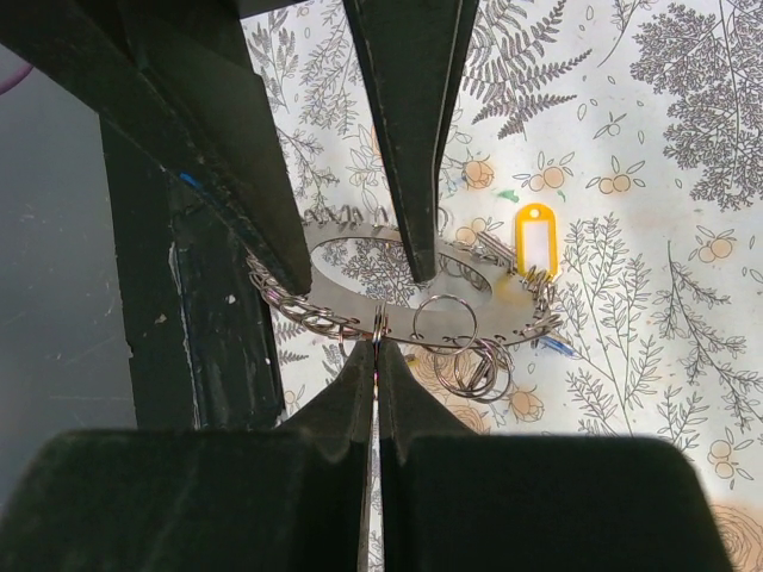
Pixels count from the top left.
Along its longest axis, how long is the yellow-tagged key located at (x=537, y=221)? Use a full sentence. The actual length of the yellow-tagged key located at (x=537, y=221) is close to 3.9 centimetres.
the yellow-tagged key located at (x=537, y=221) how wide
Use a full sentence. The yellow-tagged key located at (x=537, y=221) is approximately 2.3 centimetres in width.
What's the distance from my viewpoint to the yellow-tagged key located at (x=537, y=221)? Use a full sentence. The camera is separated from the yellow-tagged key located at (x=537, y=221) by 27.4 centimetres.
